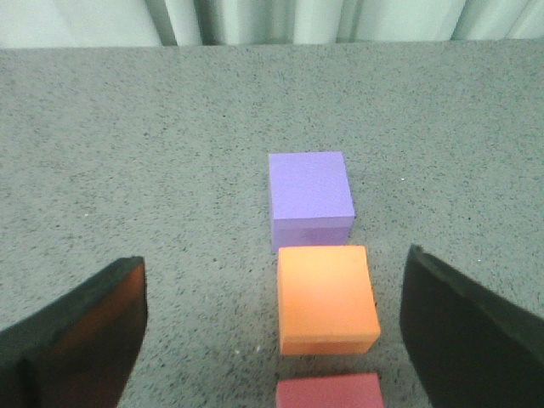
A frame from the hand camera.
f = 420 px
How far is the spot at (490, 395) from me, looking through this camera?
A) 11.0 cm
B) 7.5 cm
B

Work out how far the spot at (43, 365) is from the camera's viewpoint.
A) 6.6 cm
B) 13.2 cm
A

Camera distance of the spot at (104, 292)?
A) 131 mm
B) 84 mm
B

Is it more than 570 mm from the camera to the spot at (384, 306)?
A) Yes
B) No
B

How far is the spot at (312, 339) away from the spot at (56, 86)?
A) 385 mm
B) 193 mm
A

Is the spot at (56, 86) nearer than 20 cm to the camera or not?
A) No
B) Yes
A

